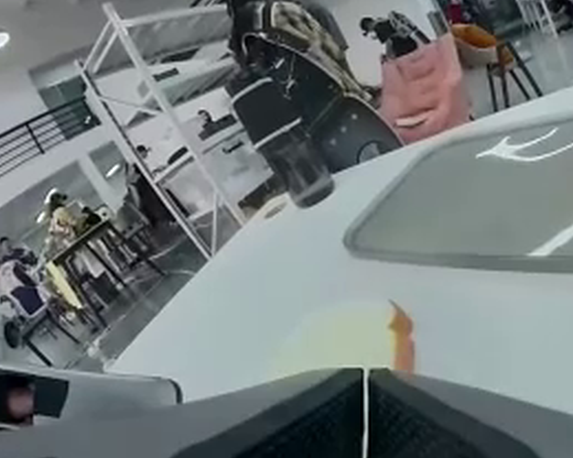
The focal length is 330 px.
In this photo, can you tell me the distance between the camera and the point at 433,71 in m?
2.173

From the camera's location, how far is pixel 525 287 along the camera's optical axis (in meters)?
0.177

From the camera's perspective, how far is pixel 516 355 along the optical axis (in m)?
0.148

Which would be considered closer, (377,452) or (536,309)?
(377,452)

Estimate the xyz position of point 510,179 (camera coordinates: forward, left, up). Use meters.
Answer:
(0.278, -0.221, 0.048)

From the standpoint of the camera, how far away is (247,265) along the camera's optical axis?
537 millimetres

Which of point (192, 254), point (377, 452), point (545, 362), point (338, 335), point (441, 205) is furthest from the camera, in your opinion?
point (192, 254)

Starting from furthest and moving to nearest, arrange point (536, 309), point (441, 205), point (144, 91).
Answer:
point (144, 91)
point (441, 205)
point (536, 309)

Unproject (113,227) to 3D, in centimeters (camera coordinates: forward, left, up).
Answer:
(300.6, 158.1, -0.4)

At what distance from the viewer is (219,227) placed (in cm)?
236.7

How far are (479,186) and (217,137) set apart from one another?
195.0 cm

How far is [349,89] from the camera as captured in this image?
1319mm

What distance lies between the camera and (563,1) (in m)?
3.370

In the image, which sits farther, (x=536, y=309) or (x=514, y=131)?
(x=514, y=131)

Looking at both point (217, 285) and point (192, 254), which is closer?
point (217, 285)

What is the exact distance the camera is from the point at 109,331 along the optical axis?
2.824 m

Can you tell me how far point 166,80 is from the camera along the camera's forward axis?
1.875m

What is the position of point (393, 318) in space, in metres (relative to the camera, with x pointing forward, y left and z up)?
(0.194, -0.064, -0.056)

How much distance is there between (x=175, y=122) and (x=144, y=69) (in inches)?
14.36

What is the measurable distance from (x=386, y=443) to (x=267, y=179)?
228.6 cm

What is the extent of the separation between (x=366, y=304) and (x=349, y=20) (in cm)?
601.7

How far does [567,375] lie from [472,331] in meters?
0.066

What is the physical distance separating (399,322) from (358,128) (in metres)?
1.261
